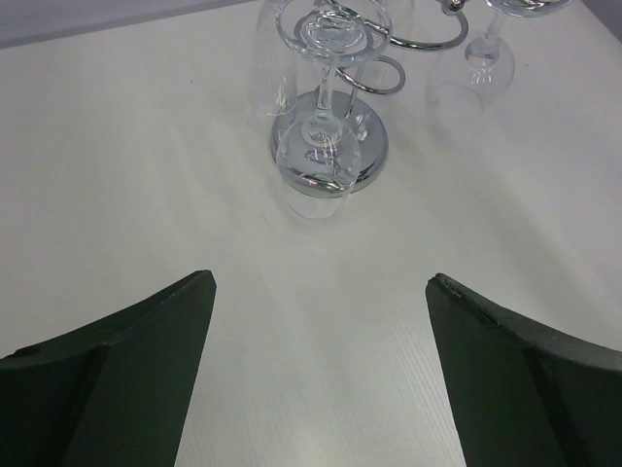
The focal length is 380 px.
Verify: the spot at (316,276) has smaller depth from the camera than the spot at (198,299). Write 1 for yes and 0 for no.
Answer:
0
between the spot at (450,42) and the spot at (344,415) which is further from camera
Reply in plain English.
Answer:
The spot at (450,42) is more distant.
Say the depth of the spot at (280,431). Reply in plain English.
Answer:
Maybe 35.1cm.
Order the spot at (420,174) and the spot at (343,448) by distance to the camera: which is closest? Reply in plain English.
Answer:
That's the spot at (343,448).
